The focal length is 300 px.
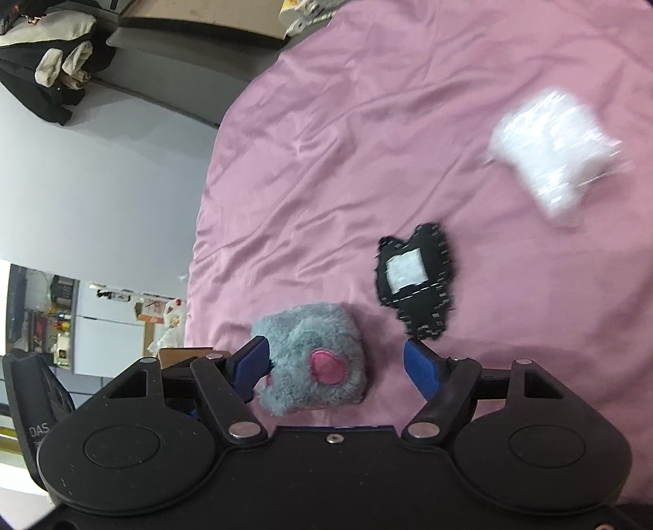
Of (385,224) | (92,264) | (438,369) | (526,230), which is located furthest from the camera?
(92,264)

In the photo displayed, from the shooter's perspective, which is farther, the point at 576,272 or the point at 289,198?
the point at 289,198

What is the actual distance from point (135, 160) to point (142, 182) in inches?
4.59

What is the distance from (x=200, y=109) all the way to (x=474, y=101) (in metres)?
1.500

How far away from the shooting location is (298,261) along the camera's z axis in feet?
0.914

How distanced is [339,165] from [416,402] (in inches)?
7.84

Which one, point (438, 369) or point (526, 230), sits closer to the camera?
point (438, 369)

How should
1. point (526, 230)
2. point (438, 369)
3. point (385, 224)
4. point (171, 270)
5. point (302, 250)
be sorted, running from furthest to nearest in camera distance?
point (171, 270) → point (302, 250) → point (385, 224) → point (526, 230) → point (438, 369)

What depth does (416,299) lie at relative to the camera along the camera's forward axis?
0.545ft

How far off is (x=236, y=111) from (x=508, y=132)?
482 mm

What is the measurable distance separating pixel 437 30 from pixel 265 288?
300mm

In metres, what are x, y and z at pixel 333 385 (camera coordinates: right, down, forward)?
(-0.001, 0.068, 0.170)

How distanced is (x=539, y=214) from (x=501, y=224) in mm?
23

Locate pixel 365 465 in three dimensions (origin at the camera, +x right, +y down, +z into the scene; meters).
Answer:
(0.006, 0.036, 0.048)

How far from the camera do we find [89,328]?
5.895ft

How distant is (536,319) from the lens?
0.125 meters

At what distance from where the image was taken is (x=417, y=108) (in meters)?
0.203

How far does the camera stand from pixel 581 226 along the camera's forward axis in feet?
0.371

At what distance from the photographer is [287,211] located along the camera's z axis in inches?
11.75

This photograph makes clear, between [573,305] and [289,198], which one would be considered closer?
[573,305]

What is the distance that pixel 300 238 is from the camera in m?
0.280

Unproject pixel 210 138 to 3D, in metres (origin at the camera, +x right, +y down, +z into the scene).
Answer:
(-0.655, -0.686, 1.407)

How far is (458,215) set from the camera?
170 millimetres
